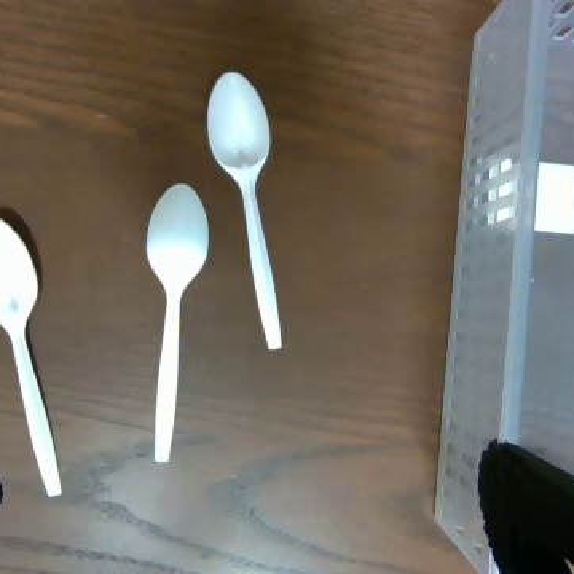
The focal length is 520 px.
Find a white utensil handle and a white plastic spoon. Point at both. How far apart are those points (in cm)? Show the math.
White utensil handle: pixel (42, 439), depth ≈ 30.9 cm
White plastic spoon: pixel (176, 233), depth ≈ 31.5 cm
Offset in the image plane ≈ 14.7 cm
Depth offset = 31.5 − 30.9 = 0.6 cm
Total distance = √(offset in the image plane² + depth offset²) = √(14.7² + 0.6²) = 14.7 cm
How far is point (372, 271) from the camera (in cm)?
32.7
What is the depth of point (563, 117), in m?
0.34
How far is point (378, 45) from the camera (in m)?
0.33
